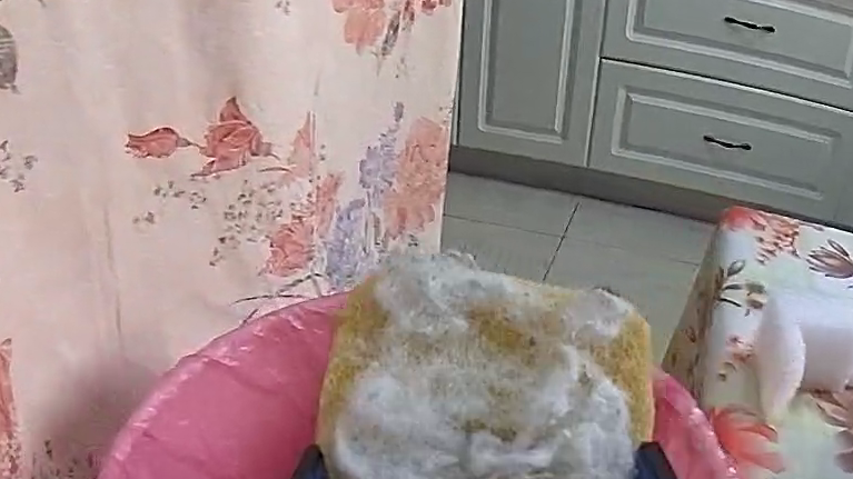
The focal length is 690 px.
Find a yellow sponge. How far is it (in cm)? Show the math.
Position in the image: (484, 407)
Edges: (326, 375), (636, 445)
Apparent size = √((636 - 326)² + (445 - 375)²) = 318 px
Real size ≈ 5.8 cm
Depth = focal length × real size / apparent size = 690 × 5.8 / 318 = 12.6 cm
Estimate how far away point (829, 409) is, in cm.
37.7
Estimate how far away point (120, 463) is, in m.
0.224
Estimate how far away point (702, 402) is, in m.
0.400
